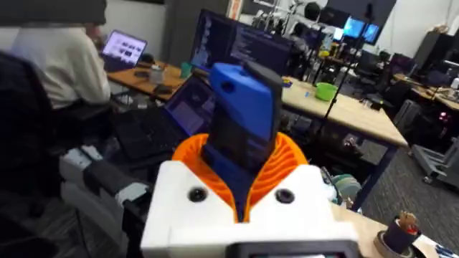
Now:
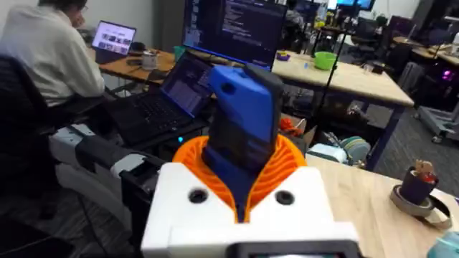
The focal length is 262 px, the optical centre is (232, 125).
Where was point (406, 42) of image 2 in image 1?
[405, 80]
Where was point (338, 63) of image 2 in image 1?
[339, 95]
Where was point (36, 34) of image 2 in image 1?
[52, 40]
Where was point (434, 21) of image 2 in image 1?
[434, 62]
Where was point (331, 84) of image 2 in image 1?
[330, 115]
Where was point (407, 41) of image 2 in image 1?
[406, 78]
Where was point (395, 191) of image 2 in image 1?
[379, 237]
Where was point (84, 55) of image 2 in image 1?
[95, 63]
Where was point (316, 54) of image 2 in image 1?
[318, 84]
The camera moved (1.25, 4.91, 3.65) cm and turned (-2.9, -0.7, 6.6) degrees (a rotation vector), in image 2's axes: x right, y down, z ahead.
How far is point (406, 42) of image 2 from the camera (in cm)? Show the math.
Match in image 1: (405, 80)
Lens distortion: small
Without the rotation = (405, 80) rotated by (2.9, 0.7, -6.6) degrees = (405, 46)
Parallax in y = 46 - 42 = 4 px, too small to triangulate
Depth by eye ~ 499.3 cm
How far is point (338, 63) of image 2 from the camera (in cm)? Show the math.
Match in image 1: (339, 95)
Lens distortion: small
Without the rotation = (339, 95) rotated by (2.9, 0.7, -6.6) degrees = (339, 69)
Parallax in y = 69 - 63 = 6 px, too small to triangulate
Depth by eye ~ 281.4 cm
